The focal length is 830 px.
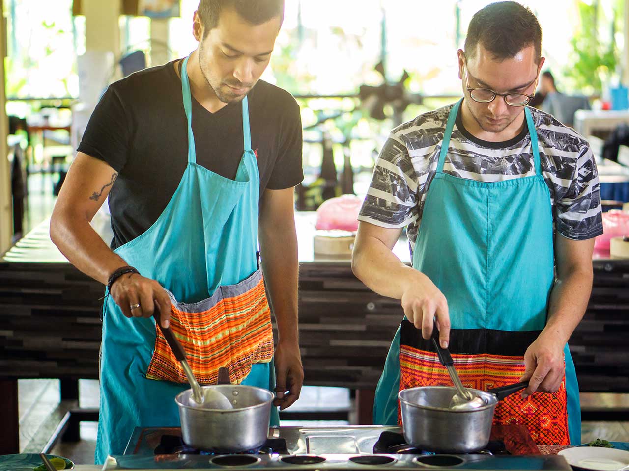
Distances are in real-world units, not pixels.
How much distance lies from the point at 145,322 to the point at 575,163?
899 millimetres

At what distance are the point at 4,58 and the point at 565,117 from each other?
5.52 metres

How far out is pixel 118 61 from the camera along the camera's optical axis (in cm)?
413

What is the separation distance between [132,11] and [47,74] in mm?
5416

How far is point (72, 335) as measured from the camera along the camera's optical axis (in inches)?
109

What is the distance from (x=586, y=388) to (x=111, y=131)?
190 centimetres

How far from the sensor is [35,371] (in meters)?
2.75

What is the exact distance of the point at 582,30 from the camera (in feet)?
35.3

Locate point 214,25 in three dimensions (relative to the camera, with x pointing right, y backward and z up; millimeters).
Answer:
(-182, -1516, 384)

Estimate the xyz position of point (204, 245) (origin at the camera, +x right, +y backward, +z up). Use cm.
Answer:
(-21, -162, -2)

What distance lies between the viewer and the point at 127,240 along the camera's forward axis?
5.42 ft

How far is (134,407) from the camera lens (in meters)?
1.62

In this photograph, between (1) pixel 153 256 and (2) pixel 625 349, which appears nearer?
(1) pixel 153 256

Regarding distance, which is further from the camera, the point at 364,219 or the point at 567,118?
the point at 567,118

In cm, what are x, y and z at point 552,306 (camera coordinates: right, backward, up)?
(48, -168, -15)

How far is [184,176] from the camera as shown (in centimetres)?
159

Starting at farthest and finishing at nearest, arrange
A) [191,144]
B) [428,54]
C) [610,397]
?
1. [428,54]
2. [610,397]
3. [191,144]

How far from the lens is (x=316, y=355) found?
281 cm

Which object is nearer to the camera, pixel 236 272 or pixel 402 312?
pixel 236 272

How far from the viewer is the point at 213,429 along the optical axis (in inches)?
46.3

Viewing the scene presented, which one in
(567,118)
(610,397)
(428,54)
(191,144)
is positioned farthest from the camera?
(428,54)

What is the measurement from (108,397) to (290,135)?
0.65 metres

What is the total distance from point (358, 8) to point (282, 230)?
9319 millimetres
